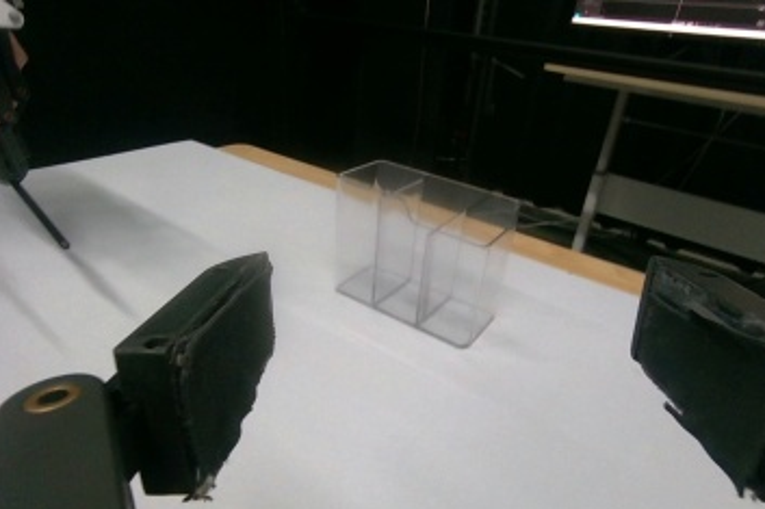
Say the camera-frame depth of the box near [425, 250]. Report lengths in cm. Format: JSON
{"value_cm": 32.4}
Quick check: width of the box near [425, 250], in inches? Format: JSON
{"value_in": 5.2}
